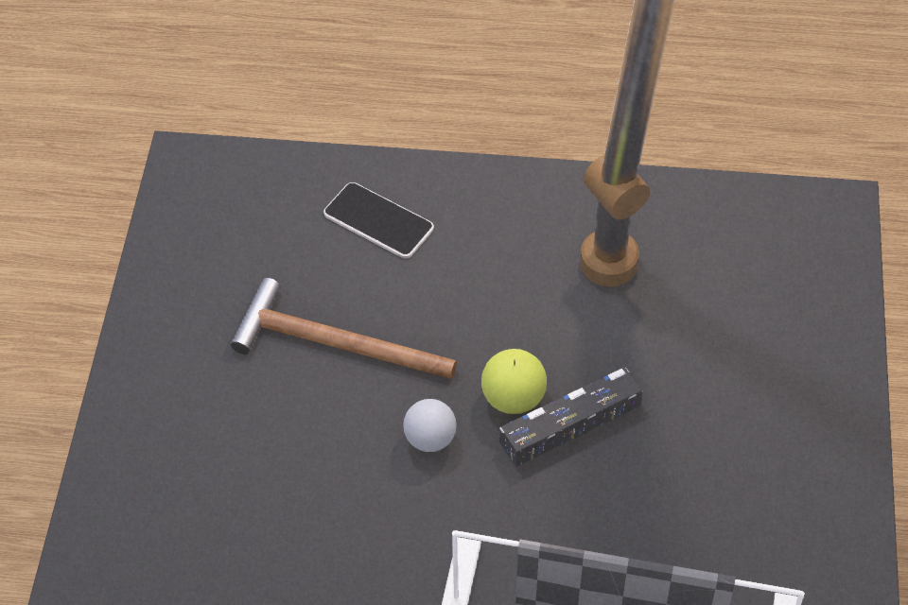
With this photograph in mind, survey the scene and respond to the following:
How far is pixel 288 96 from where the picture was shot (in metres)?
3.578

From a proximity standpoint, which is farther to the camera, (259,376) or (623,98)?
(259,376)

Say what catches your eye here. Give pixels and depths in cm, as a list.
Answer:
- ball (429, 425): 220.3 cm
- hammer (328, 336): 233.2 cm

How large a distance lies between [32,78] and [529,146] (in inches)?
40.31

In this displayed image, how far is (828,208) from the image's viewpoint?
8.135 ft

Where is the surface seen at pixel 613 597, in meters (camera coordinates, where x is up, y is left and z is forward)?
(-0.336, -0.181, 2.021)

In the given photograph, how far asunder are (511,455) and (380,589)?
242 mm

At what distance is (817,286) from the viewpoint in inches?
94.47

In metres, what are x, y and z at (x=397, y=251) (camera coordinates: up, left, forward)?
(0.069, 0.077, 2.433)

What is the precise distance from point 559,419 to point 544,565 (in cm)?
28.2

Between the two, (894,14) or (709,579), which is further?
(894,14)

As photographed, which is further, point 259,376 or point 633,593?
point 259,376

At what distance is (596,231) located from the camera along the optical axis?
235.4 cm

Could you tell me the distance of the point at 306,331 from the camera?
7.670 ft

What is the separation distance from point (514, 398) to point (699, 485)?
0.256 meters

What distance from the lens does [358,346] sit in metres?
2.324

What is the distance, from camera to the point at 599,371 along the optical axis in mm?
2322

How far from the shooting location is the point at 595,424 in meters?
2.264
